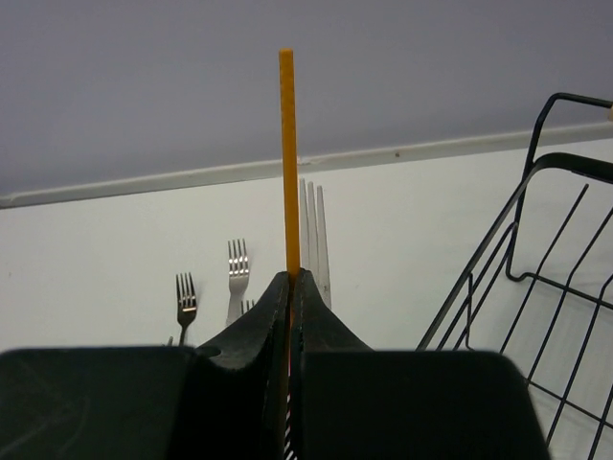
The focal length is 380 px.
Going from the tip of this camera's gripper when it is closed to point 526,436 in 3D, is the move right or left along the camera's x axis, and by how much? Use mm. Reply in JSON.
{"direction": "right", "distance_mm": 22}

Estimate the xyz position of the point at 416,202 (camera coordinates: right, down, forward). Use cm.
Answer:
(13.3, -3.7, 46.6)

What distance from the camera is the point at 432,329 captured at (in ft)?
0.756

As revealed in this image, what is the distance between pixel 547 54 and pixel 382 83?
0.185m

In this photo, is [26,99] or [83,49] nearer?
[83,49]

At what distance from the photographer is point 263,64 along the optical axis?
456mm

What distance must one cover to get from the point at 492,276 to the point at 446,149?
0.209m

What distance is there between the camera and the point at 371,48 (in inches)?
16.99

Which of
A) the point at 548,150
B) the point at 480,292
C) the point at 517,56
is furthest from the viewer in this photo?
the point at 548,150

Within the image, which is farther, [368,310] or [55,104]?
[55,104]

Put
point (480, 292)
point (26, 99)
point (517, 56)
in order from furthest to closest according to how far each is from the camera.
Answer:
point (26, 99), point (517, 56), point (480, 292)

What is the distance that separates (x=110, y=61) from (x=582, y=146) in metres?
0.592

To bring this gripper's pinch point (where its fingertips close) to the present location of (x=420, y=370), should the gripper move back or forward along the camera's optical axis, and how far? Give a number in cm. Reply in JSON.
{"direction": "back", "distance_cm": 11.7}

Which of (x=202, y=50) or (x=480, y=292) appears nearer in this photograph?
(x=480, y=292)

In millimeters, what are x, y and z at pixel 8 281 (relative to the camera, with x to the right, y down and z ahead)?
(-433, 70, 539)

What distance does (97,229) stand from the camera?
1.851 feet

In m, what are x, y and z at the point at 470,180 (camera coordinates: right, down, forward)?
(0.201, -0.064, 0.467)

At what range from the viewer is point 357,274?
42.5 cm

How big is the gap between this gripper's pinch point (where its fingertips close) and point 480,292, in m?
0.294

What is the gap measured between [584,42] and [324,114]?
0.303 m

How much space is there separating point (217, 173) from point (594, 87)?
1.686 feet

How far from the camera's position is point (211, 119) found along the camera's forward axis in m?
0.528

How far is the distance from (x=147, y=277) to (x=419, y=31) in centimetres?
43.8

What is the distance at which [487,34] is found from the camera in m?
0.409

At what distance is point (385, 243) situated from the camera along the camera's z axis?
440mm

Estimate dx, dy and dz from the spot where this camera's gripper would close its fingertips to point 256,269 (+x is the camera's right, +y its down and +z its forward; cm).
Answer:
(-5.8, 2.6, 30.9)

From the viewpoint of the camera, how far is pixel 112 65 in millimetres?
467
